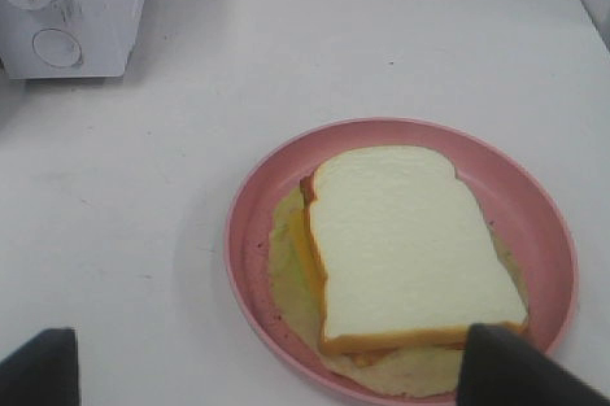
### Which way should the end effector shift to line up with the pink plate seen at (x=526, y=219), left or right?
right

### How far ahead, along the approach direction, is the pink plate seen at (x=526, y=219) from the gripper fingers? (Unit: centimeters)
28.4 centimeters

